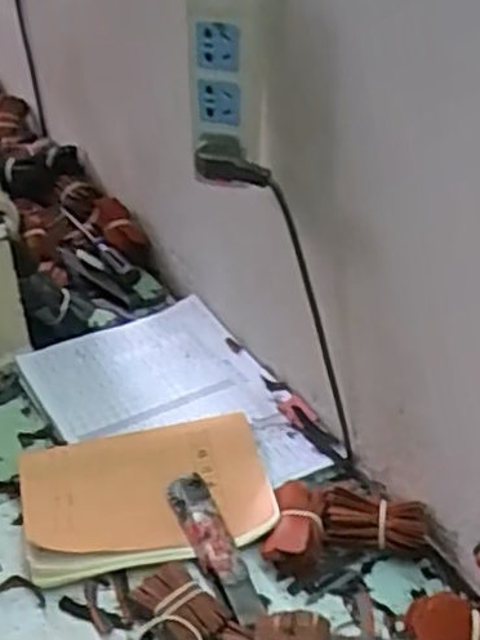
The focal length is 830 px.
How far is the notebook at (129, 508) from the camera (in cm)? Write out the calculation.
Opposite edges: (22, 526), (269, 479)
Actual span ≈ 21.3 cm
Span in the image = sqrt((269 - 22)^2 + (526 - 479)^2) = 251 px
Distance from the camera = focal length * actual span / span in the image = 830 * 21.3 / 251 = 70.4 cm
